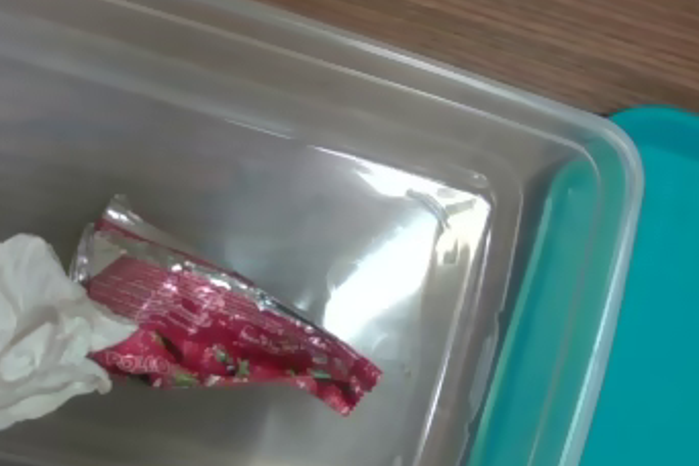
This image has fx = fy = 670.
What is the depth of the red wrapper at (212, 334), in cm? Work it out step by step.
Real size ~ 5.0 cm
Edge pixels: (180, 385), (248, 281)
Size in the image = sqrt((248 - 180)**2 + (385 - 281)**2) = 124 px
Distance from the camera = focal length * real size / size in the image = 670 * 5.0 / 124 = 27.0 cm
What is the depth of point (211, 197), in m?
0.29
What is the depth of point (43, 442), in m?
0.29
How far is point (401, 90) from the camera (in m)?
0.20
